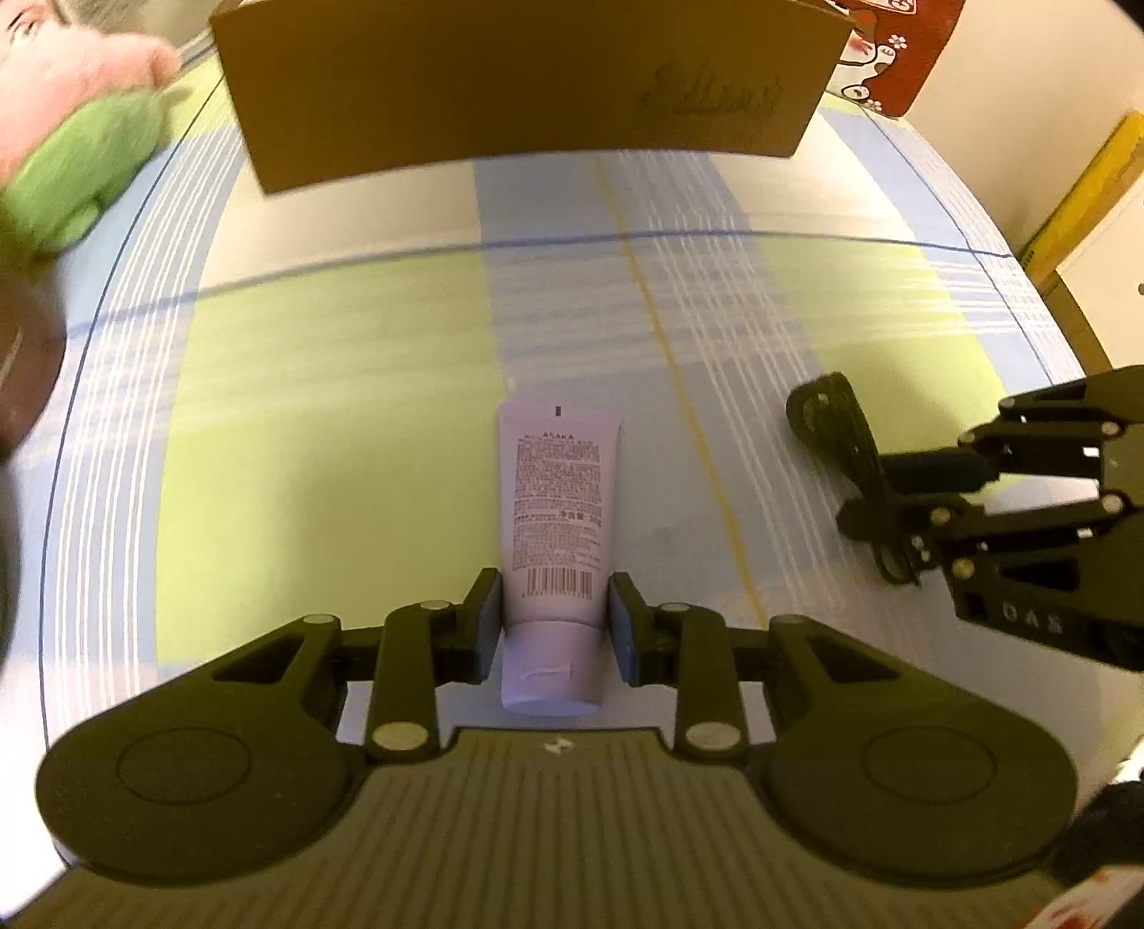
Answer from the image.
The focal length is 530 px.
### What's the spatial distance between the pale lilac tube at (558,453) and the brown cardboard box at (339,88)?
0.205 m

### Let's figure out how wide the pale lilac tube is.
0.032 m

### Estimate the distance from the camera to the brown cardboard box at (339,88).
0.196 m

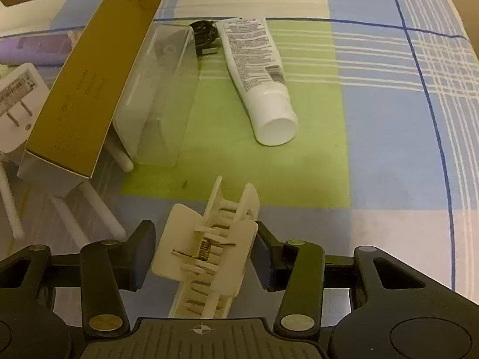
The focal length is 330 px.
### Let's figure out how wide the white tube at (251,53) is.
0.035 m

### Estimate the distance from the camera to the white tube at (251,53).
0.239 m

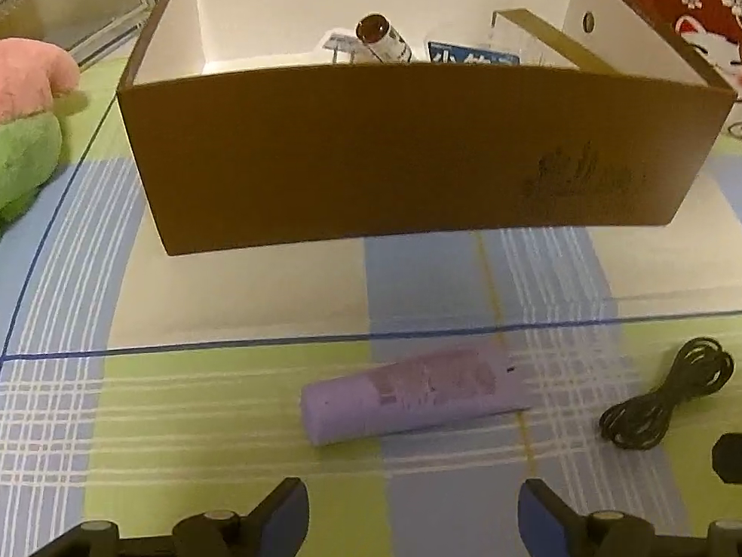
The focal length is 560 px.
### Estimate the distance from the camera to the brown cardboard box.
0.257 m

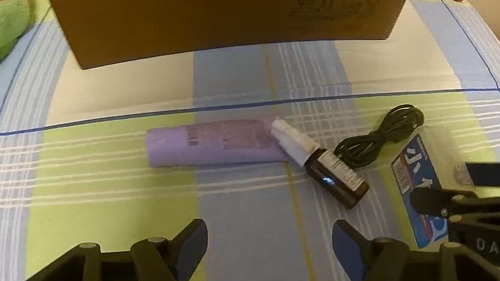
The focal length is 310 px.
### Estimate the distance from the camera to the purple tube.
0.231 m

